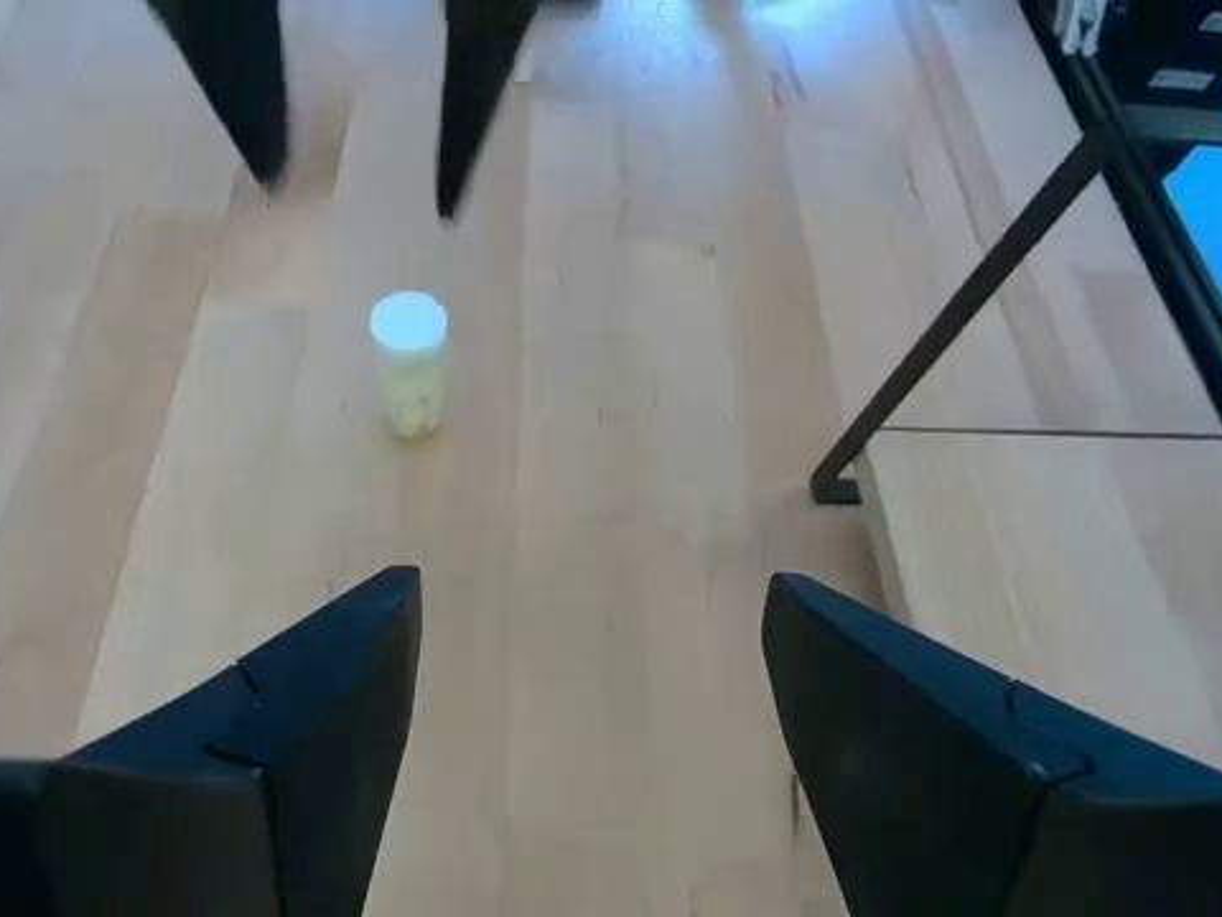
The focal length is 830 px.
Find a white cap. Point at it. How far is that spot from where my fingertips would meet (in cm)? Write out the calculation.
Where the fingertips would meet: pixel (598, 609), depth: about 11.0 cm
White cap: pixel (408, 317), depth: about 28.9 cm
Forward = object depth - fingertip depth = 28.9 - 11.0 = 17.9 cm
Right of the fingertips: about -5.0 cm
Down from the fingertips: about -7.1 cm
Total distance = sqrt(forward^2 + right^2 + down^2) = sqrt(17.9^2 + (-5.0)^2 + (-7.1)^2) = 19.9 cm
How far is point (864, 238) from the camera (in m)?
0.421
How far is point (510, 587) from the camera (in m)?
0.307
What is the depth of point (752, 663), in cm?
30.1
